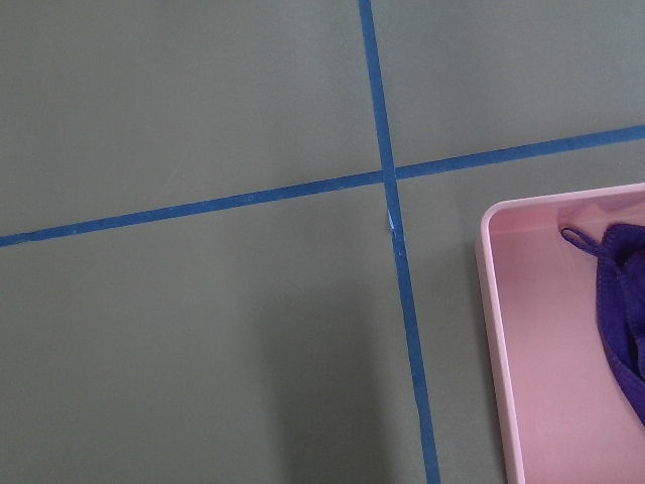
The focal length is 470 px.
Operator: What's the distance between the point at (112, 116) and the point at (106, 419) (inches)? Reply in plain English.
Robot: That's roughly 10.8 inches.
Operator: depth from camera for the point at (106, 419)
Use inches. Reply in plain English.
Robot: About 16.2 inches.
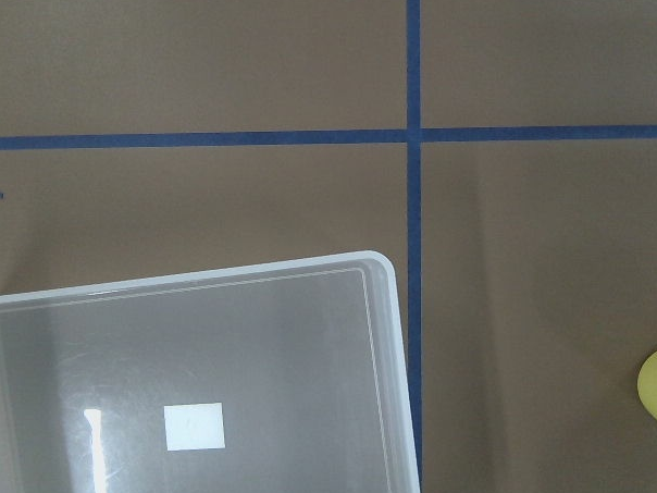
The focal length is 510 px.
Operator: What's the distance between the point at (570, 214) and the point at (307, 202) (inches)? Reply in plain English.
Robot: That's roughly 8.0 inches.
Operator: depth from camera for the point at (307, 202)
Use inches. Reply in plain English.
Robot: About 15.7 inches.
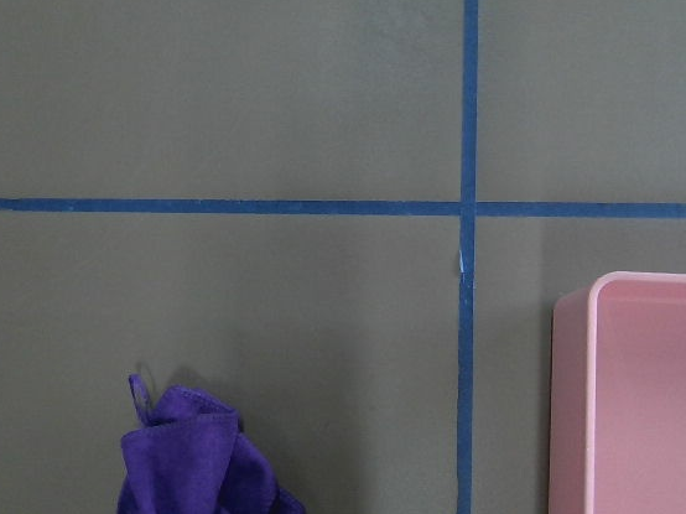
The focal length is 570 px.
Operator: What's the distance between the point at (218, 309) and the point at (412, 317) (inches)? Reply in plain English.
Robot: That's roughly 5.5 inches.
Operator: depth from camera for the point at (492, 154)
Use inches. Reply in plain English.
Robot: About 15.8 inches.
